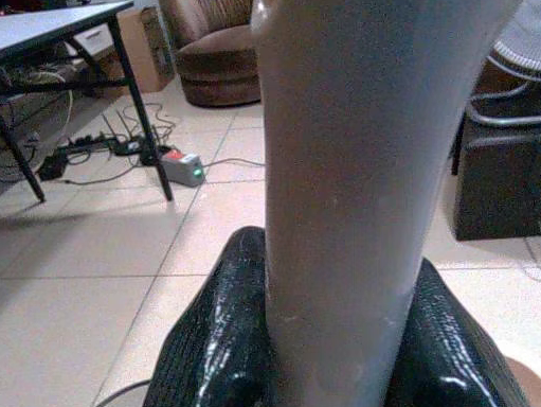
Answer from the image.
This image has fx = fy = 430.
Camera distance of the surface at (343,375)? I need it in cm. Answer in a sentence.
It's 6.0 centimetres away.
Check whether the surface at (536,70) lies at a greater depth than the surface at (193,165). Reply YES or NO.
NO
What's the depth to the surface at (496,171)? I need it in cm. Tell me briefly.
Approximately 99.7 centimetres.
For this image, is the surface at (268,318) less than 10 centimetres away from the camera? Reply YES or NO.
YES
